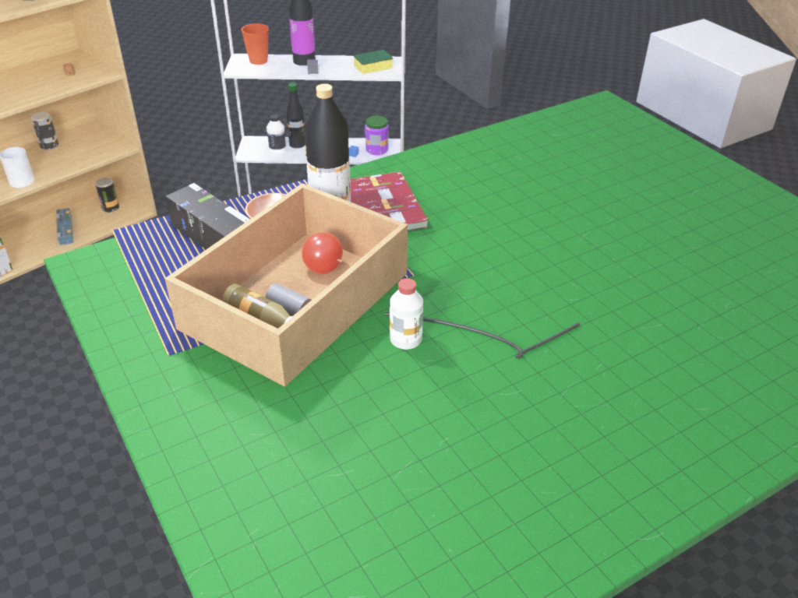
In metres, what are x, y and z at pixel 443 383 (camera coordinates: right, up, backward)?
(0.078, -0.146, -1.396)

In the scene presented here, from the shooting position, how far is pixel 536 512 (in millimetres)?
1195

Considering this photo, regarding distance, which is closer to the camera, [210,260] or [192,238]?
[210,260]

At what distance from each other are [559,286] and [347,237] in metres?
0.437

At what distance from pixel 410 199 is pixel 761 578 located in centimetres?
125.5

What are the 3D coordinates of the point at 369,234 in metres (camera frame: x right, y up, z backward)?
(-0.058, 0.128, -1.609)

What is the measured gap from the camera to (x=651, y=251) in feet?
5.558

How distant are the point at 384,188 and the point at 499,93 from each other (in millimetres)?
2164

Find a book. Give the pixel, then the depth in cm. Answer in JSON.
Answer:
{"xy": [389, 198], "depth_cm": 180.3}

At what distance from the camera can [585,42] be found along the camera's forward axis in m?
4.462

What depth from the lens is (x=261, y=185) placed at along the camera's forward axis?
10.842 ft

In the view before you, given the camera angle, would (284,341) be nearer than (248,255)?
Yes

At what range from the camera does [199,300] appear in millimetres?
1389

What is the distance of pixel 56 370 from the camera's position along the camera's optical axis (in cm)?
248.5

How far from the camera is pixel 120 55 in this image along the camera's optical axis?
271.4cm

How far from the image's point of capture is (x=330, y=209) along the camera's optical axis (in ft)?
5.369

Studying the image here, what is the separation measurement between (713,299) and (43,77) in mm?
2286

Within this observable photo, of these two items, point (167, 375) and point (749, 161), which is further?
point (749, 161)
